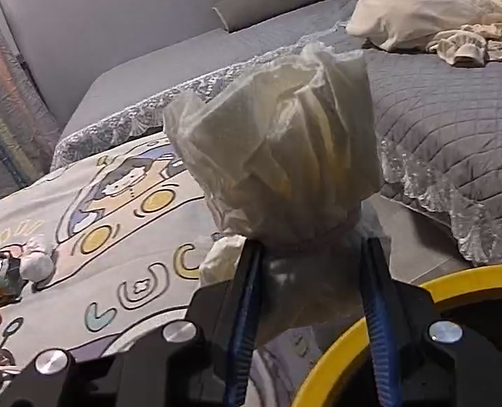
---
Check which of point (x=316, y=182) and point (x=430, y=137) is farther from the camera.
point (x=430, y=137)

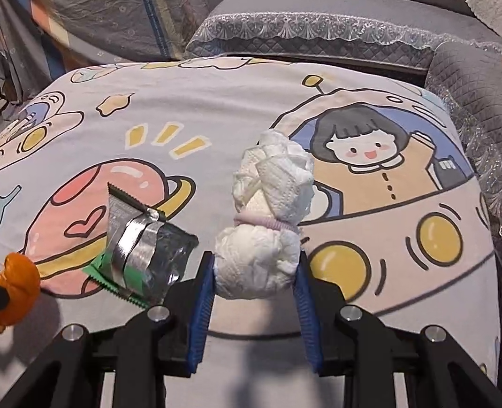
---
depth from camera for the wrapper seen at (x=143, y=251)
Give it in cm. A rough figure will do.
18

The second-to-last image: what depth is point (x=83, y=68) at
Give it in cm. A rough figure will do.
219

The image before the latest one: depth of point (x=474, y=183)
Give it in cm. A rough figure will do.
60

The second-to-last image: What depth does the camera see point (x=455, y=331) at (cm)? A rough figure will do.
8

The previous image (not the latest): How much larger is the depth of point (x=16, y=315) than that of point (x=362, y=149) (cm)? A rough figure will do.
33

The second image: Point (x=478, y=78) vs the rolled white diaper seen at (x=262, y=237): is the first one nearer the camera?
No

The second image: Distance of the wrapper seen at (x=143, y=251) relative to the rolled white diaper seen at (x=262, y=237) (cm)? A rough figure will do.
10

